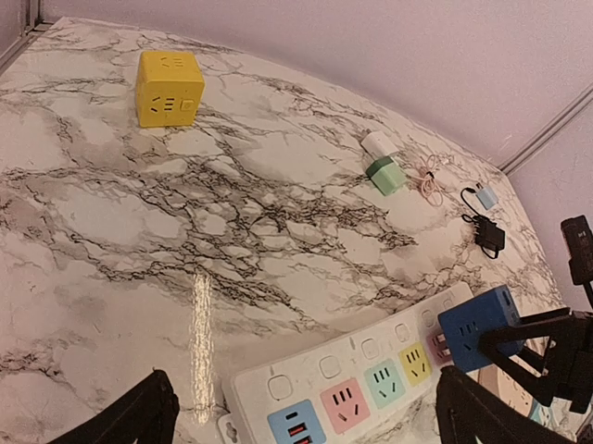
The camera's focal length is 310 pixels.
Prompt: Hey, is the white power strip located at [334, 390] off to the right of your fingertips?
Options: No | Yes
Response: Yes

Prompt: in the frame, does the blue cube plug located at [491, 310] sit left or right of the white power strip located at [334, 390]?
Options: left | right
Response: right

Prompt: To get the blue cube plug located at [491, 310] onto the white power strip located at [334, 390], is the required image direction down or up?
Options: up | down
Response: down

Prompt: Moving forward 70 mm, would the gripper's fingertips stop short of the blue cube plug located at [491, 310]?
Options: No | Yes
Response: Yes

